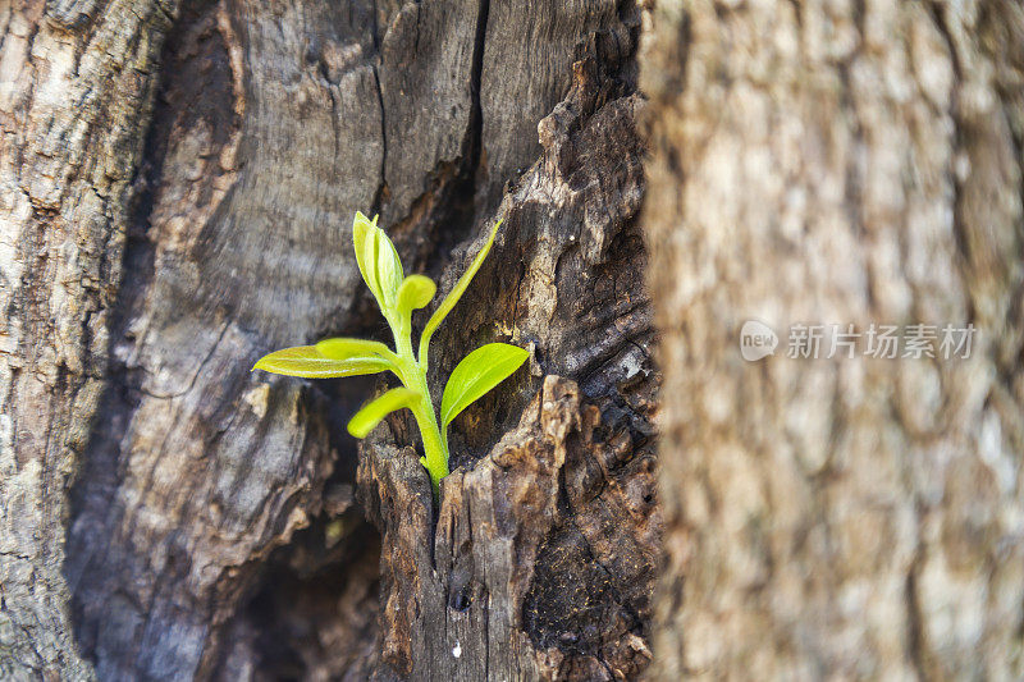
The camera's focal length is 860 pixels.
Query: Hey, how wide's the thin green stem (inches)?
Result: 0.2 inches
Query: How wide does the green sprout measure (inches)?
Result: 3.0 inches
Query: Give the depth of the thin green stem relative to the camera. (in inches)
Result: 9.1 inches
